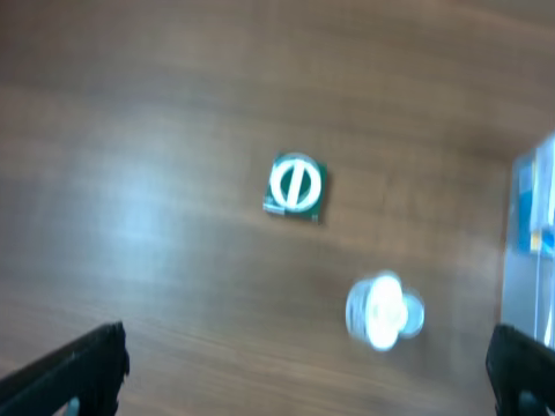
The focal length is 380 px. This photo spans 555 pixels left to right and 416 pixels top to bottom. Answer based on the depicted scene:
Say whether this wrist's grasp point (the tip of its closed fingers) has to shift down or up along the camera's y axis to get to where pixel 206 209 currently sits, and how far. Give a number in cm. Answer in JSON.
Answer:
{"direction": "up", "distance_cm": 3.2}

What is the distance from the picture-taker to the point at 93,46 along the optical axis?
0.49 metres

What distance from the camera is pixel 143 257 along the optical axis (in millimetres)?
425

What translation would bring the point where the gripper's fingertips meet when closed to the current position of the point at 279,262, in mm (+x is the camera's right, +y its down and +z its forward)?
(-5, 28, 330)

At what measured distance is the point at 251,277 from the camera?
0.42 metres

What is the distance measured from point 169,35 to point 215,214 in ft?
0.81

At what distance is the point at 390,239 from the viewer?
0.43 m

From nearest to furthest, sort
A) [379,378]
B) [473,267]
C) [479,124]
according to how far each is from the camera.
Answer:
[379,378]
[473,267]
[479,124]

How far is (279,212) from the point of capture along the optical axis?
435mm

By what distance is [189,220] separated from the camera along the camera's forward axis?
1.430 feet

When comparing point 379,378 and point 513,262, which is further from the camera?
point 513,262

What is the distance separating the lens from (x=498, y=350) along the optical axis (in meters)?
0.09

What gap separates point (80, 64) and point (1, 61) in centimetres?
9.0

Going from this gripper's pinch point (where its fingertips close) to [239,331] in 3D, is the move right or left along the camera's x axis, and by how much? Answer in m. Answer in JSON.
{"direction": "left", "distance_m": 0.047}

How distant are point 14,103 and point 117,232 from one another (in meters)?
0.20

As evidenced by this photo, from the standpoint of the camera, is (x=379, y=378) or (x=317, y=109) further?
(x=317, y=109)

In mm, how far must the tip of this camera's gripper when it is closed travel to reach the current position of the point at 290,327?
327

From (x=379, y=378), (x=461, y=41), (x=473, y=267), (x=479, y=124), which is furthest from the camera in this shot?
(x=461, y=41)

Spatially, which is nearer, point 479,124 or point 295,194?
point 295,194

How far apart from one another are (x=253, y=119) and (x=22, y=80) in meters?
0.28

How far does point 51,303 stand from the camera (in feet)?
1.35

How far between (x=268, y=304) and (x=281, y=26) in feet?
1.19

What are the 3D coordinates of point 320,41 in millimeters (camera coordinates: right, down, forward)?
(59, -224, 500)

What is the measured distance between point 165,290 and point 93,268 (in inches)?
3.23

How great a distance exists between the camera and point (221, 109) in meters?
0.47

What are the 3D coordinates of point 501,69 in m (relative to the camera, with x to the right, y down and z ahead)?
(0.311, -0.193, 0.494)

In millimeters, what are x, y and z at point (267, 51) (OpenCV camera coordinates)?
(-12, -205, 494)
